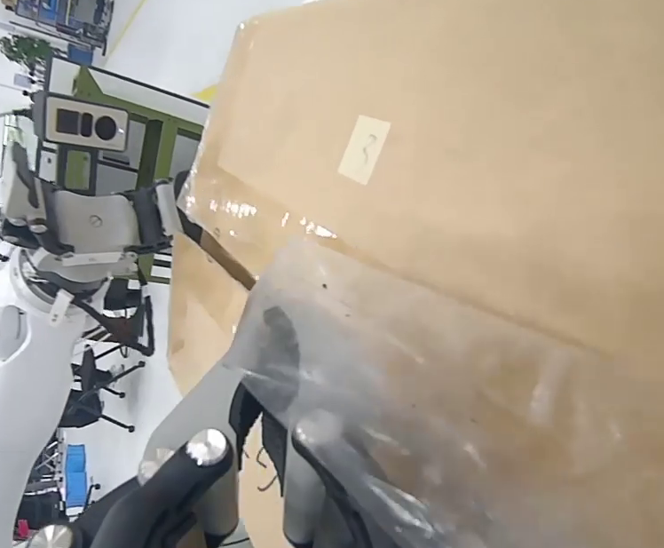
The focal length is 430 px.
Operator: How far is the surface at (156, 168) from where the picture was taken? Tell me briefly.
Robot: About 62.3 in.
Operator: What is the true 3D distance from the surface at (171, 197) to the surface at (210, 525)? Tell me briefly.
Robot: 9.8 in
Operator: Estimate how far from the lens the surface at (115, 261) is. Answer in a sentence.
Robot: That's 11.1 in.
Operator: How much more distant than the surface at (210, 525) is the surface at (60, 313)? Tell me briefly.
Robot: About 8.0 in.
